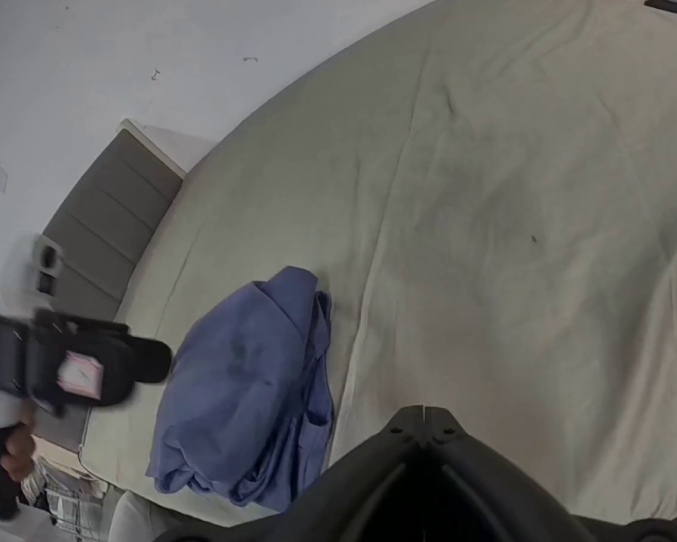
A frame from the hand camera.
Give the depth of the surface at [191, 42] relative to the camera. It's roughly 95.4 cm from the lens.
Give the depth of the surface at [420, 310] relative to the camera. It's roughly 23.2 cm from the lens.
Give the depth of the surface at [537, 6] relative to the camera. It's roughly 40.2 cm from the lens.
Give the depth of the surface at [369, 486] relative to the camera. It's roughly 6.2 cm from the lens.
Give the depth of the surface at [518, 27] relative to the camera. It's roughly 38.4 cm from the lens.
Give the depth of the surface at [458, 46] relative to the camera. It's roughly 45.3 cm from the lens.
